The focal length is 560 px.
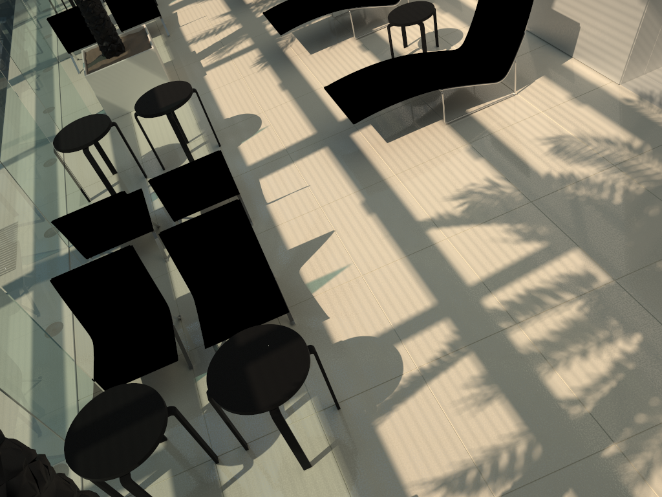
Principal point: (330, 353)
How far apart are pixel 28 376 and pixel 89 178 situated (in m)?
4.25

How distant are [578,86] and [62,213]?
5.58 m

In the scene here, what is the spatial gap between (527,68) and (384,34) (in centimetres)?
227

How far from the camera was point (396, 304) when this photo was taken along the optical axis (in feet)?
15.2

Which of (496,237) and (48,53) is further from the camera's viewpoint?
(48,53)

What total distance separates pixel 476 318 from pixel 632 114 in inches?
113

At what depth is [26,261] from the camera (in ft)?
16.5

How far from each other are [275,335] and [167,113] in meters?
3.70

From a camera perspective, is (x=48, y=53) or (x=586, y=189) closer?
(x=586, y=189)

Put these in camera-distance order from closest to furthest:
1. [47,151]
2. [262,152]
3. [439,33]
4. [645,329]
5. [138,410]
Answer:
[138,410]
[645,329]
[47,151]
[262,152]
[439,33]

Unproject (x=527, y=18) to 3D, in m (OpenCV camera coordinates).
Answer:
(1.91, -3.24, 5.46)

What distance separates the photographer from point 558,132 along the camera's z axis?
5.48m

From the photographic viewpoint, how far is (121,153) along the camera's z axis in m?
7.33

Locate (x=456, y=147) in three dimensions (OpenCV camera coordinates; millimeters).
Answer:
(1275, -2083, 5715)

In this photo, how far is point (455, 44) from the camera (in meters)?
6.98

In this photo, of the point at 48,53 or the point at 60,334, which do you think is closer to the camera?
the point at 60,334

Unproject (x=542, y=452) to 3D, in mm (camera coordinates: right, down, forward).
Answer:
(1344, 627, 3589)

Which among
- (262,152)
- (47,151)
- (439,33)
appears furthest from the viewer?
(439,33)

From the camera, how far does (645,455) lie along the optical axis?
11.2 feet

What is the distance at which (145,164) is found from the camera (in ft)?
23.0

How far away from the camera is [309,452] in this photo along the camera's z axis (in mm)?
3983

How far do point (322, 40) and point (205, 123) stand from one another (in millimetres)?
2189

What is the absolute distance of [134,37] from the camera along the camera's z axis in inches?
319
